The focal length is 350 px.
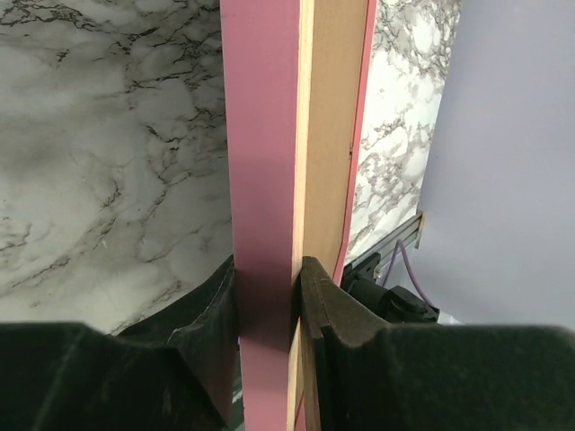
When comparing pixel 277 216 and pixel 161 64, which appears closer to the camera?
pixel 277 216

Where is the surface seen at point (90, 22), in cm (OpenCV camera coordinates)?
(-10.6, -10.4, 18.4)

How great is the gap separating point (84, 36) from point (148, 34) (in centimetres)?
3.8

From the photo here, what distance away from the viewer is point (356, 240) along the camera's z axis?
0.548 metres

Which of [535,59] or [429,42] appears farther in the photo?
[535,59]

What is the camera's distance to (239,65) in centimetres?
8.9

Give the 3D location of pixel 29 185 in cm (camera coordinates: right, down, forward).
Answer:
(-14.0, -1.8, 18.6)

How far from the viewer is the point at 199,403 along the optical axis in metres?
0.069

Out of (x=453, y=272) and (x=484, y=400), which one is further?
(x=453, y=272)

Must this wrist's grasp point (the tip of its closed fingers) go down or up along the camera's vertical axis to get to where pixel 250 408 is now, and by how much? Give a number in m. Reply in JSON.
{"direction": "down", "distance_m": 0.064}

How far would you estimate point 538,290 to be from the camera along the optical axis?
0.671 metres

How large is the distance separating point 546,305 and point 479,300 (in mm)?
119

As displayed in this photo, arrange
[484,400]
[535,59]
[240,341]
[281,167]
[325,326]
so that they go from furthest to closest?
[535,59], [240,341], [281,167], [325,326], [484,400]

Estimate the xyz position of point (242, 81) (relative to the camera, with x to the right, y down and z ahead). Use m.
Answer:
(-0.012, -0.036, 0.091)

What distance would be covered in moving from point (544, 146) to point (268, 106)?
0.667 metres

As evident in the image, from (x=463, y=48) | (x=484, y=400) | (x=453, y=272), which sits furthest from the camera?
(x=453, y=272)

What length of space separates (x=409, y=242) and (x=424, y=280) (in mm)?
118

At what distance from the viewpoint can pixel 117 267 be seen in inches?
9.56

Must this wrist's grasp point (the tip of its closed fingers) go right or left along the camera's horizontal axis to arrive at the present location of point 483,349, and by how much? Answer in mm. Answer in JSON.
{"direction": "right", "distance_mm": 25}

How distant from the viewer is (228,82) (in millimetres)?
92

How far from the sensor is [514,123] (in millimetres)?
603

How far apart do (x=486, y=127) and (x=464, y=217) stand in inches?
7.15

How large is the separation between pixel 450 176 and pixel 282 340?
66.8 cm

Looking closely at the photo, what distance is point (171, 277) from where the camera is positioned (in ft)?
0.932

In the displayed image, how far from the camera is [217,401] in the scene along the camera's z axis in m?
0.084

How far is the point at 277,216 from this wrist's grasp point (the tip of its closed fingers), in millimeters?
46

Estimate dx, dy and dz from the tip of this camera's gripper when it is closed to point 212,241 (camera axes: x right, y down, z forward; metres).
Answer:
(-0.061, 0.000, 0.158)
